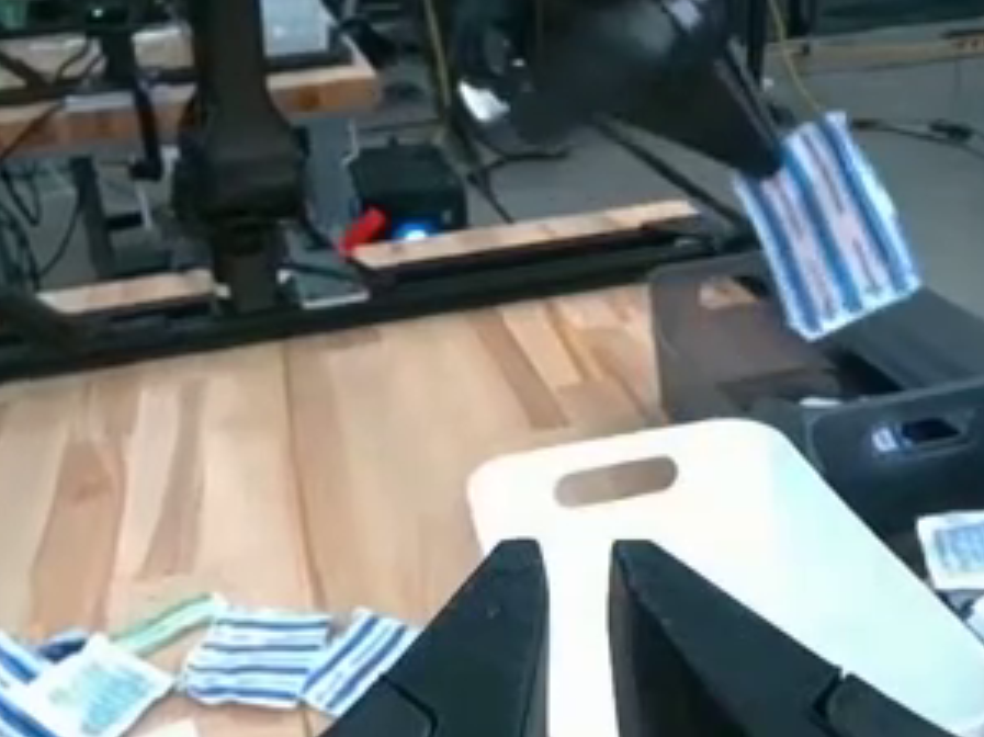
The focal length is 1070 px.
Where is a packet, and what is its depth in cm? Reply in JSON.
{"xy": [834, 218], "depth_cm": 41.1}
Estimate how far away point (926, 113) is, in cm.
415.6
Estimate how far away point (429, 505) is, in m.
0.576
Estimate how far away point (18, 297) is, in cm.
76.5
